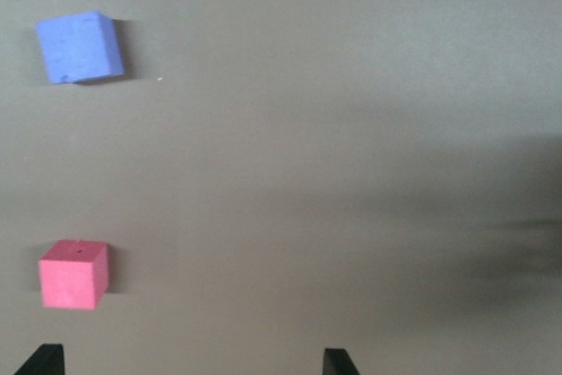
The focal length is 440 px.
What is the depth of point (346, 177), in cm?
51.1
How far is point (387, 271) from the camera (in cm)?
54.6
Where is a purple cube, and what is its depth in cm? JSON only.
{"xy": [79, 48], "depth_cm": 41.8}
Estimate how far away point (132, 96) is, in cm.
48.7
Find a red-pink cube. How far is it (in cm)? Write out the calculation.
Pixel: (74, 275)
Edge pixels: (40, 275), (109, 275)
Apparent size = 109 - 40 = 69 px
Real size ≈ 7.9 cm
Distance from the camera = focal length × real size / apparent size = 440 × 7.9 / 69 = 50.4 cm
